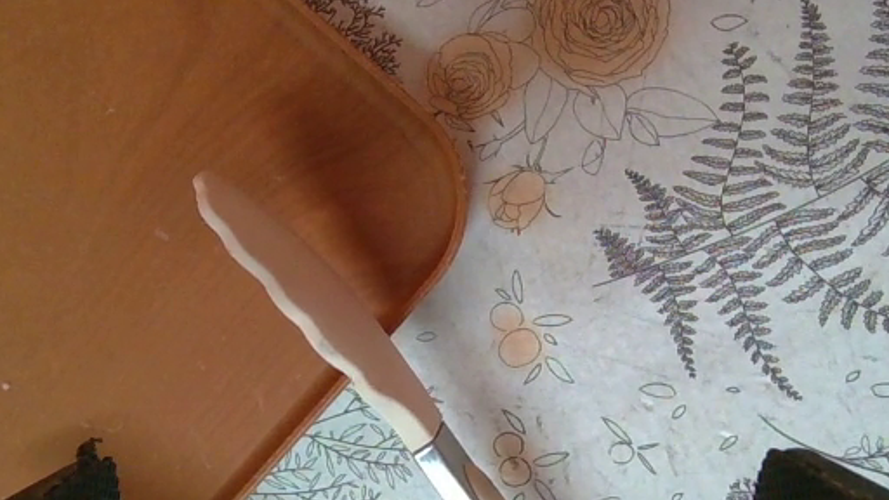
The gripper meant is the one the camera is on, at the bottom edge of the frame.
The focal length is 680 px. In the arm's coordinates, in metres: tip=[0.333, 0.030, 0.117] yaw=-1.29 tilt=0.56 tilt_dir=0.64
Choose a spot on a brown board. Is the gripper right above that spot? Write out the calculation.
Brown board: at (82, 49)
Spot straight below the gripper: (517, 389)
Offset right in the picture ≈ -0.144 m
Offset up in the picture ≈ 0.114 m
Picture right, in the arm's axes = (cos(yaw), sin(yaw)) = (cos(-1.29), sin(-1.29)) = (0.277, -0.961)
Picture up, in the arm's axes = (-sin(yaw), cos(yaw)) = (0.961, 0.277)
Move = offset right × picture right + offset up × picture up = -0.144 × (0.277, -0.961) + 0.114 × (0.961, 0.277) = (0.070, 0.170) m
Target = tip + move = (0.333, 0.030) + (0.070, 0.170) = (0.403, 0.200) m
Length of the move = √(0.070² + 0.170²) = 0.184 m
Lined up (within 0.02 m)? 0.184 ≥ 0.02, so no
